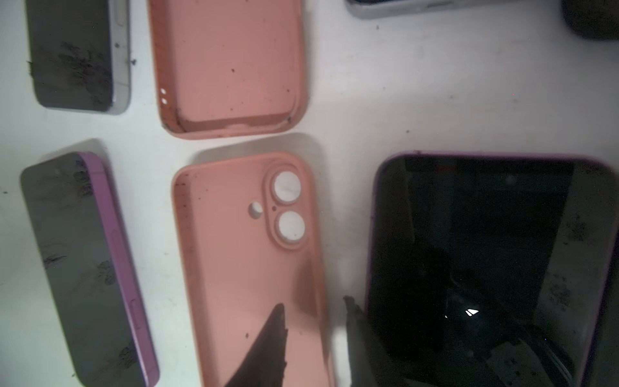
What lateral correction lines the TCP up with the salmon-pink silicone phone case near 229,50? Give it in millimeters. left 38 millimeters
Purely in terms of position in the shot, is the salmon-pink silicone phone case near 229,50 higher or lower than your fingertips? higher
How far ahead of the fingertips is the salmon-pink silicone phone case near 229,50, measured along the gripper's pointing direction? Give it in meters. 0.056 meters
